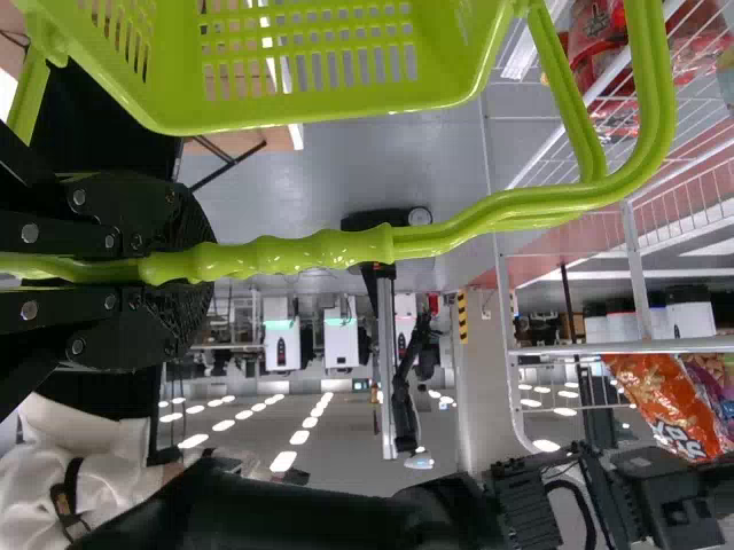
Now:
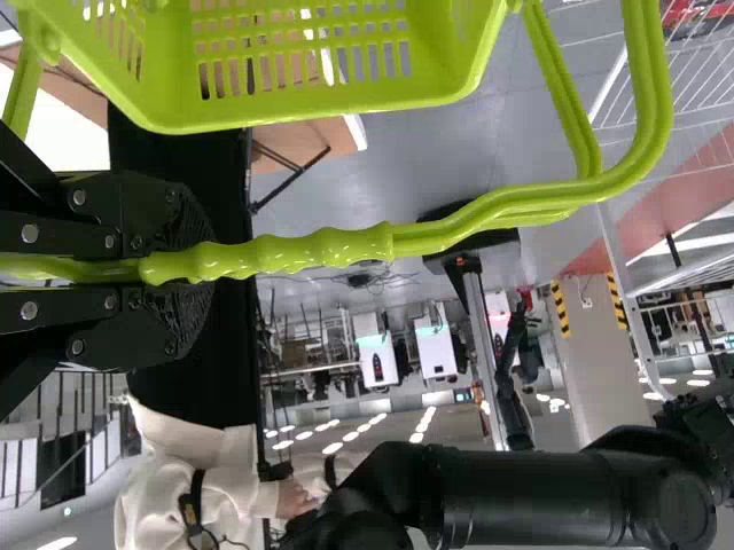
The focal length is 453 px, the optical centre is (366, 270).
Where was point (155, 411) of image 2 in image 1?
[44, 398]
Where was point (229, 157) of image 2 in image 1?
[161, 142]
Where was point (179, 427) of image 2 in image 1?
[66, 415]
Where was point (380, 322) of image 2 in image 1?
[290, 308]
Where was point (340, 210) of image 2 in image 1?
[266, 197]
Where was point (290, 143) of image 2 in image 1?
[226, 132]
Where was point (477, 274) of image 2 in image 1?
[391, 279]
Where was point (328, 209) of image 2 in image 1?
[255, 195]
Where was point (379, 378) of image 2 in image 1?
[281, 363]
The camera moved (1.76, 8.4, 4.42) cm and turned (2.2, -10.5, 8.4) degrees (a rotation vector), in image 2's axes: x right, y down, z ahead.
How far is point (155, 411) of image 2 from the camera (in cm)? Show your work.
In image 1: (44, 398)
Lens distortion: small
Without the rotation = (44, 398) rotated by (-2.2, 10.5, -8.4) degrees = (173, 439)
Disparity in y = 439 - 411 = 28 px
Pixels from centre = 439 - 270 = 169 px
Depth = (focal length * move down - pixels from centre * move ahead) / disparity = (453 * 8.4 - 169 * 4.42) / 28 = (3805.2 - 746.98) / 28 = 3058.22 / 28 = 109.2 cm
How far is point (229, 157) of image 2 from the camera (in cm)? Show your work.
In image 1: (161, 142)
Lens distortion: small
Without the rotation = (161, 142) rotated by (-2.2, 10.5, -8.4) degrees = (242, 191)
Disparity in y = 191 - 157 = 34 px
Pixels from centre = 191 - 270 = -79 px
Depth = (focal length * move down - pixels from centre * move ahead) / disparity = (453 * 8.4 - (-79) * 4.42) / 34 = (3805.2 - (-349.18)) / 34 = 4154.38 / 34 = 122.2 cm
